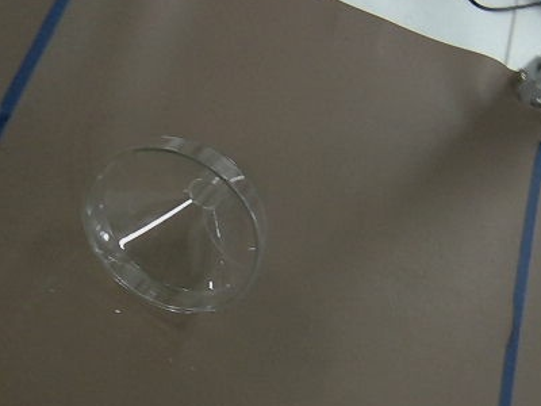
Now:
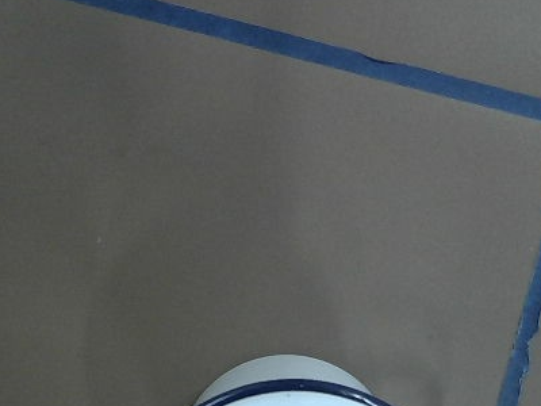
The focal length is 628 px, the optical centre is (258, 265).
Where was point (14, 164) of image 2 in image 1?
out of view
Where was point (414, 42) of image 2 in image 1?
out of view
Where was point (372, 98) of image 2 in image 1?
out of view
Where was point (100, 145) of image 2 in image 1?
out of view
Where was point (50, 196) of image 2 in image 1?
out of view
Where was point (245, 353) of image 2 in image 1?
out of view
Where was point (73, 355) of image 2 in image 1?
out of view
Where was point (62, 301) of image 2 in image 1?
out of view
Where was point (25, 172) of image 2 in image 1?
out of view
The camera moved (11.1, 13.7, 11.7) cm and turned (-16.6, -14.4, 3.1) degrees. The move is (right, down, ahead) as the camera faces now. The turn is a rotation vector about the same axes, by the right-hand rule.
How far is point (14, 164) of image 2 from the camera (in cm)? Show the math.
Same point in image 1: out of view, so can't triangulate
Estimated depth: about 28.5 cm
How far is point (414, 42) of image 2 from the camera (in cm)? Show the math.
Same point in image 1: out of view, so can't triangulate
Estimated depth: about 28.1 cm
